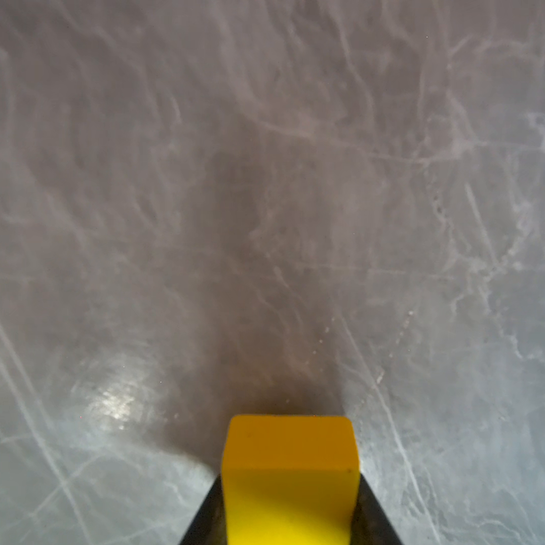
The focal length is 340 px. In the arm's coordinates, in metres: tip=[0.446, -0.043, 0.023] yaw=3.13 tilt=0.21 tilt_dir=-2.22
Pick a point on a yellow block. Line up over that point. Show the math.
Yellow block: pixel (288, 506)
Spot straight below the gripper: (291, 491)
Offset right in the picture ≈ -0.002 m
Offset up in the picture ≈ 0.007 m (as if seen from straight overhead; perspective puts the point's pixel below the landing spot)
Picture right, in the arm's axes = (cos(yaw), sin(yaw)) = (cos(3.13), sin(3.13)) = (-1.000, 0.012)
Picture up, in the arm's axes = (-sin(yaw), cos(yaw)) = (-0.012, -1.000)
Move = offset right × picture right + offset up × picture up = -0.002 × (-1.000, 0.012) + 0.007 × (-0.012, -1.000) = (0.002, -0.007) m
Target = tip + move = (0.446, -0.043) + (0.002, -0.007) = (0.448, -0.050) m
Length of the move = √(0.002² + (-0.007)²) = 0.007 m
Lined up before moving (within 0.02 m)? 0.007 < 0.02, so yes
